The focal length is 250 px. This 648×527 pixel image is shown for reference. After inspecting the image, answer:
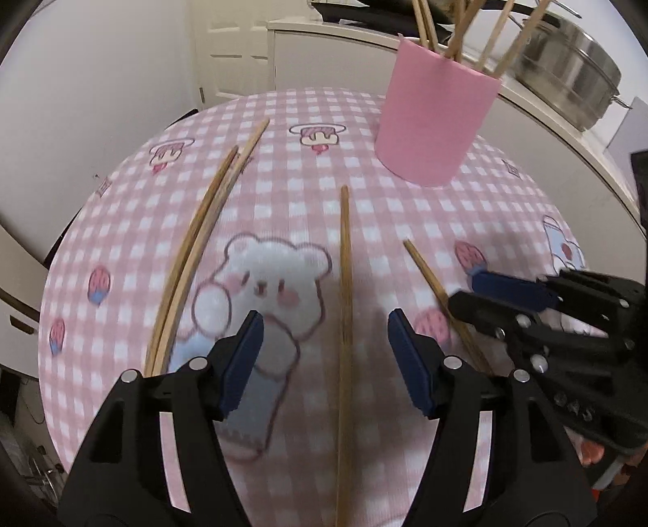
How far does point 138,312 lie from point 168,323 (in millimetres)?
28

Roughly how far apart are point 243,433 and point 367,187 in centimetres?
18.3

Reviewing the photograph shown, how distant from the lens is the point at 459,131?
0.142 m

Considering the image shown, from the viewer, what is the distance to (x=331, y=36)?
0.313 m

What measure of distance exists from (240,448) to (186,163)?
220 millimetres

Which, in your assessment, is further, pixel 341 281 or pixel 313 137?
pixel 313 137

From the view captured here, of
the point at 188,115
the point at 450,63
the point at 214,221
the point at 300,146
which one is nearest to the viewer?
the point at 450,63

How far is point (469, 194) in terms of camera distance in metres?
0.194

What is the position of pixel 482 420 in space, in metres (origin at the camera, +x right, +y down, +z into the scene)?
(0.094, 0.097, 0.108)

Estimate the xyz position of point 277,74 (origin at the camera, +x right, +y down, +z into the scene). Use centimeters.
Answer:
(-10.1, -40.6, 42.6)

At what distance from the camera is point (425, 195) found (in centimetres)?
18.7

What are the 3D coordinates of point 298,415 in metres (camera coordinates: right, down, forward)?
(-0.013, 0.077, 0.110)

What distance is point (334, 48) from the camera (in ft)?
1.089

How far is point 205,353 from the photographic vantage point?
120mm

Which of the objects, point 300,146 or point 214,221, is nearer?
point 214,221

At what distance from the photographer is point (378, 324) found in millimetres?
136

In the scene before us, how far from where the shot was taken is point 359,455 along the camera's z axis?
0.332 ft

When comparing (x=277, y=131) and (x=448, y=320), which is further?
(x=277, y=131)

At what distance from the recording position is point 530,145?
290 mm

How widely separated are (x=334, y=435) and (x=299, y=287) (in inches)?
3.36

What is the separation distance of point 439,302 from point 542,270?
12.3 centimetres

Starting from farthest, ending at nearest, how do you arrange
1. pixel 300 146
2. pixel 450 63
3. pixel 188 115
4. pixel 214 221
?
1. pixel 188 115
2. pixel 300 146
3. pixel 214 221
4. pixel 450 63

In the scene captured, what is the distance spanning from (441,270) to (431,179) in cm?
8.1
